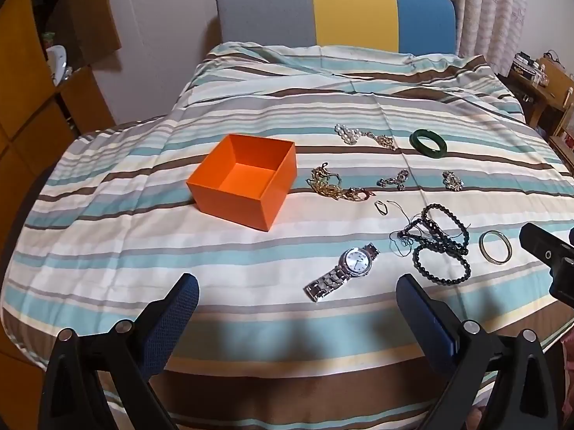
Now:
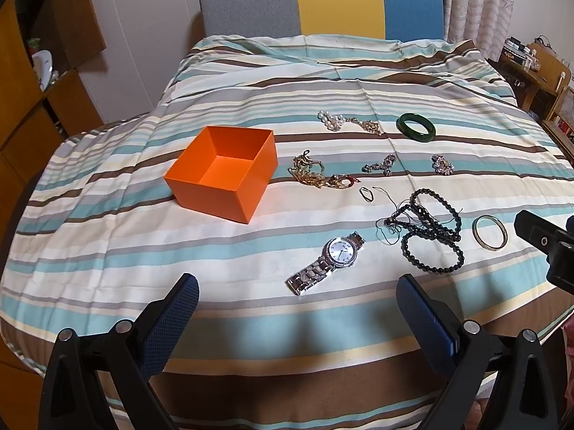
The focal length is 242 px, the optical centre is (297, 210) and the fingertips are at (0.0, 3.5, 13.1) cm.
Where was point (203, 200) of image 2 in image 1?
[224, 207]
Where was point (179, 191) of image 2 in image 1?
[199, 196]
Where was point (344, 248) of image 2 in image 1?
[359, 259]
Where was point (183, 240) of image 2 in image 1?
[202, 244]
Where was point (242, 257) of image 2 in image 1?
[261, 264]
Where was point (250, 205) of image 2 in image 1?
[270, 213]
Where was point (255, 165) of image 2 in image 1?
[278, 175]
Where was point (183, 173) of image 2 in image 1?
[204, 178]
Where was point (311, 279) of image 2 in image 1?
[329, 287]
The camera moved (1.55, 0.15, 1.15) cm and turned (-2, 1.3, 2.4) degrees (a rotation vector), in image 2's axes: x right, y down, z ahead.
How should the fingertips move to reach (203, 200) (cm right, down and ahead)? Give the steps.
Match in image 1: (224, 207)
Lens distortion: too large to triangulate
Depth by eye: about 25.6 cm
Right of the camera: about -10.6 cm
Down from the camera: about -1.1 cm
From the fingertips = (right, down, depth) - fingertips = (-10.6, -1.1, 25.6) - (0.0, 3.5, 13.1) = (-10.6, -4.6, 12.5) cm
Would the fingertips close on that exact spot? no
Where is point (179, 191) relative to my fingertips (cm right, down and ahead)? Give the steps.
Match in image 1: (199, 196)
Lens distortion: too large to triangulate
Depth by eye: about 25.6 cm
Right of the camera: about -13.8 cm
Down from the camera: about -2.2 cm
From the fingertips = (right, down, depth) - fingertips = (-13.8, -2.2, 25.6) - (0.0, 3.5, 13.1) = (-13.8, -5.7, 12.5) cm
Would the fingertips close on that exact spot? no
